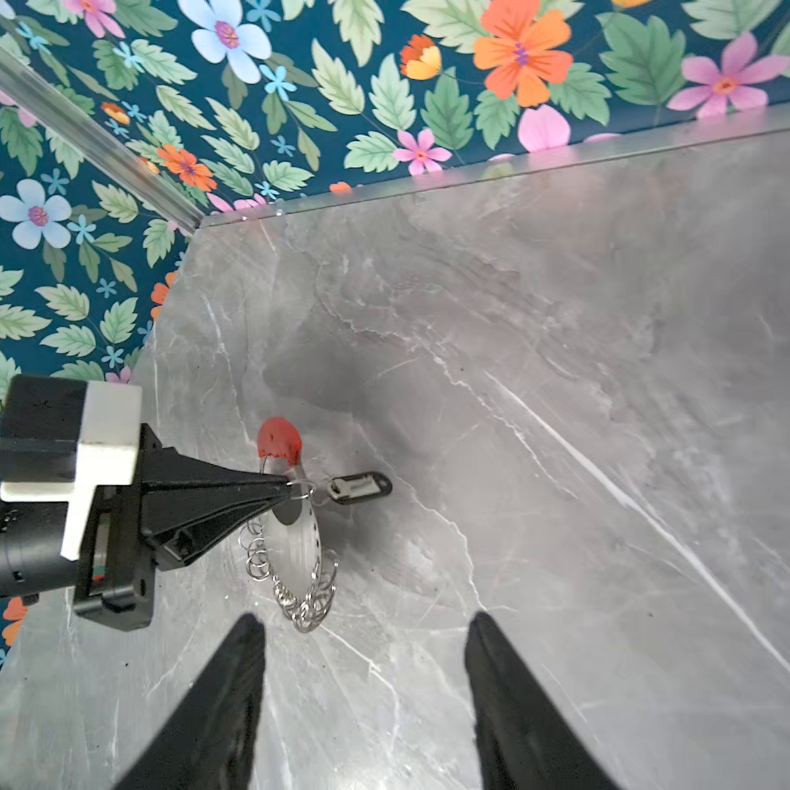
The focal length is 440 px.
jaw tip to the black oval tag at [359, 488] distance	22 centimetres
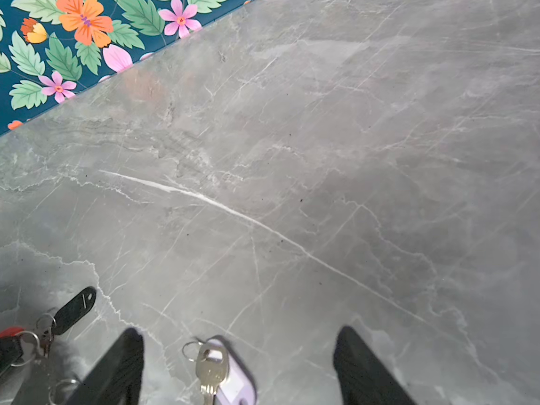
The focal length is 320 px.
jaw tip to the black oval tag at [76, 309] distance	25 centimetres
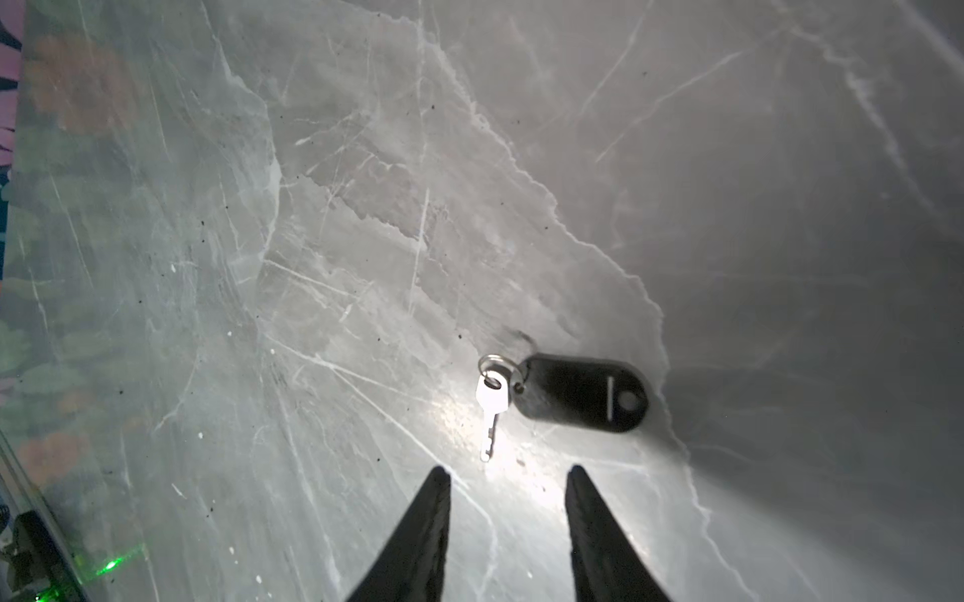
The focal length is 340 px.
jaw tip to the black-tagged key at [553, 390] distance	4 centimetres
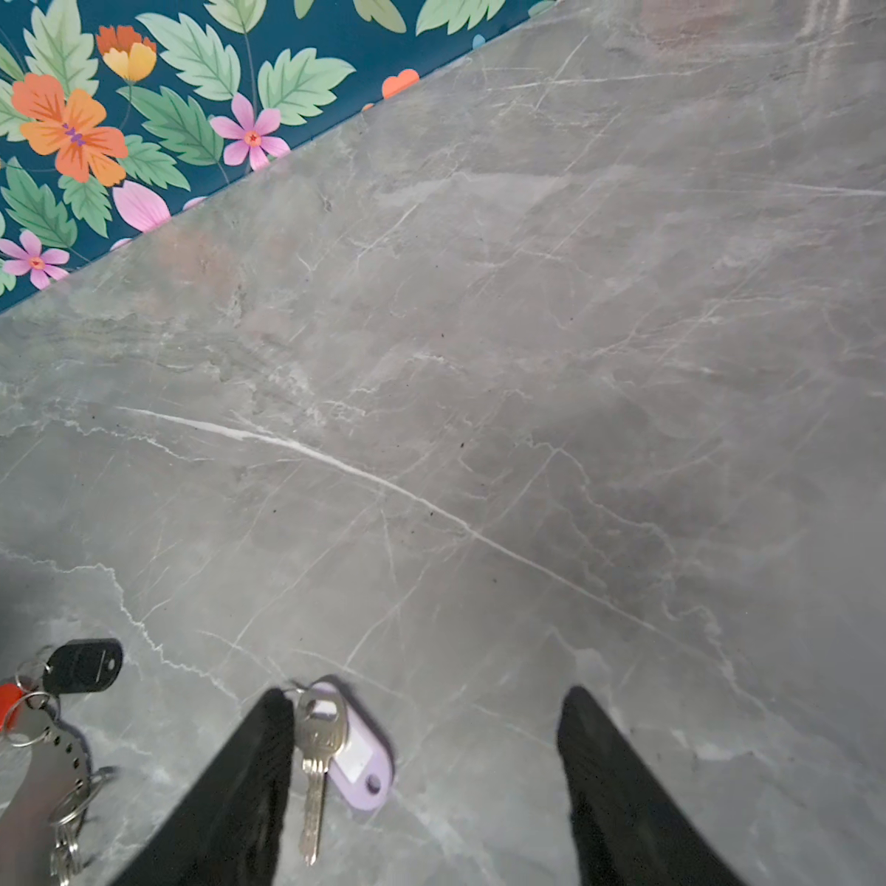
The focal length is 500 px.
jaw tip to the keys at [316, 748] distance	13 centimetres
